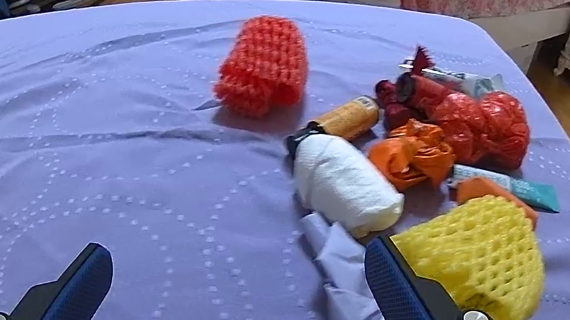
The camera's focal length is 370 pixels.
Query: Quick one: the white roll narrower than 2 inches?
[1] No [2] Yes
Result: 2
Query: In the camera's frame, what displacement brings the white roll at [338, 184] to where the orange wrapper at [415, 154] is? Give left/right, up/down and forward/back.
[1] right 1.9 inches, up 0.6 inches, forward 0.4 inches [2] left 1.9 inches, up 0.6 inches, forward 0.4 inches
Result: 1
